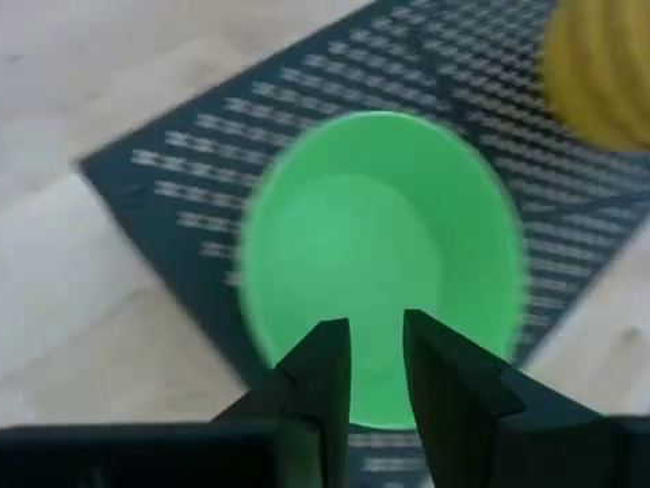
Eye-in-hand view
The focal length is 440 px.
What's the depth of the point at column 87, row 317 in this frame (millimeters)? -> 295
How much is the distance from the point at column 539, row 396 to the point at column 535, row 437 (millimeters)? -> 17
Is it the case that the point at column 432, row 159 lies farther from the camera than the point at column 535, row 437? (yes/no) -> yes
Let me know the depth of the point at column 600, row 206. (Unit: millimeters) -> 296
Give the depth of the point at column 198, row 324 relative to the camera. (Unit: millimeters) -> 192
